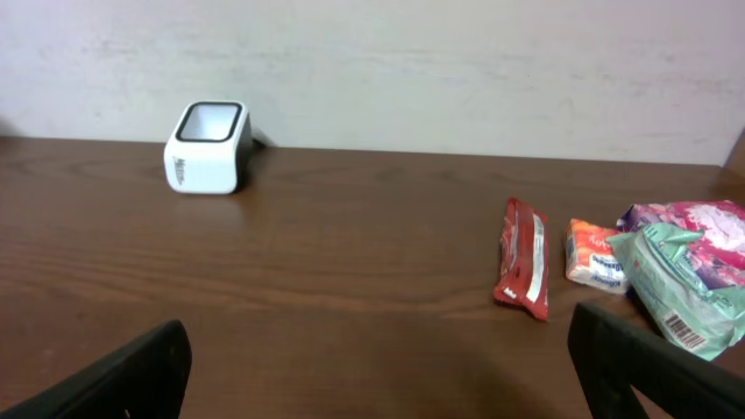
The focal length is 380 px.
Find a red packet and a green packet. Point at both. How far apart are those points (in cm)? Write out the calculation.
Red packet: pixel (520, 290), depth: about 32.0 cm
Green packet: pixel (696, 312), depth: about 27.1 cm
Difference in the image plane: about 10.9 cm
Depth difference = 32.0 - 27.1 = 4.9 cm
Distance = sqrt(difference in the image plane^2 + depth difference^2) = sqrt(10.9^2 + 4.9^2) = 12.0 cm
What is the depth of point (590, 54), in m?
0.532
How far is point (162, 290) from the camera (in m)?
0.337
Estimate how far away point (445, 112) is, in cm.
58.1
